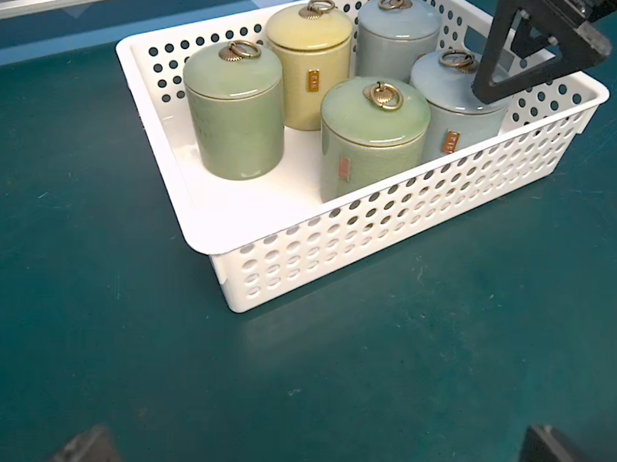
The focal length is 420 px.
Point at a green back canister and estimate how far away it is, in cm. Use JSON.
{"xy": [234, 120], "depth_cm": 32.8}
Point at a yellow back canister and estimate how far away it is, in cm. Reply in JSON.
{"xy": [310, 73], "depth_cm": 37.6}
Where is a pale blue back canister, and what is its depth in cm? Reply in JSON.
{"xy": [398, 38], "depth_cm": 37.5}
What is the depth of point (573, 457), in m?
0.075
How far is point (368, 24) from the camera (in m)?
0.387
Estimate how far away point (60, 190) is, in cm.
35.7
